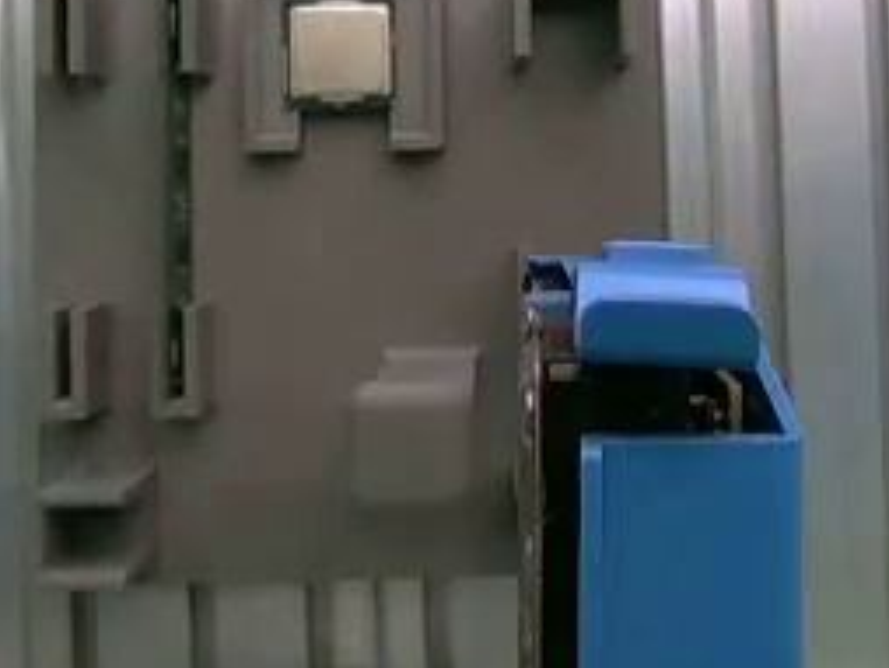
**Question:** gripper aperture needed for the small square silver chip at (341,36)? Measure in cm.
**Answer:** 3.3 cm

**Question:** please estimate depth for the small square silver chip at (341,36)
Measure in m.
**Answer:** 0.449 m

